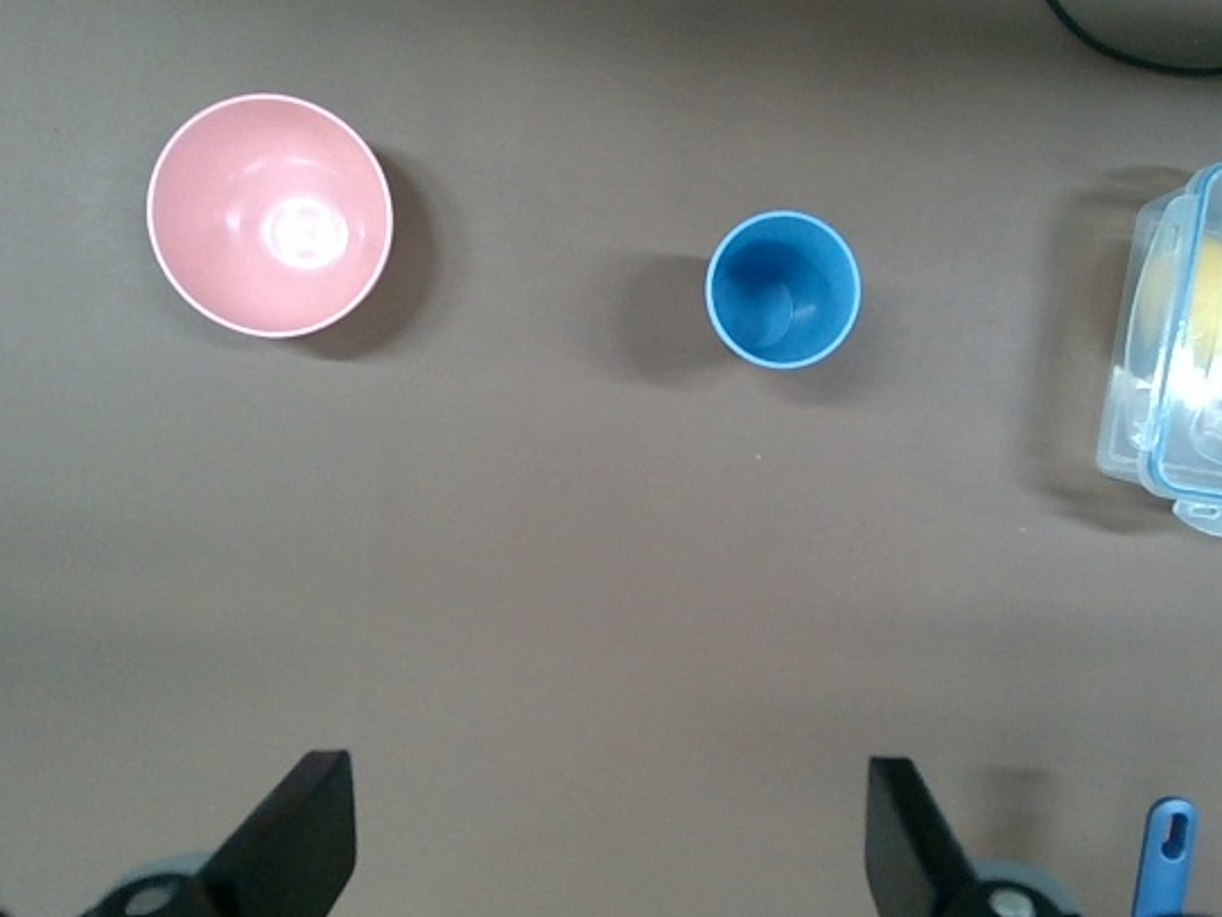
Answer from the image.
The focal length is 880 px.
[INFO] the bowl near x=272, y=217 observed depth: 0.535 m
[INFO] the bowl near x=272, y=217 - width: 0.136 m
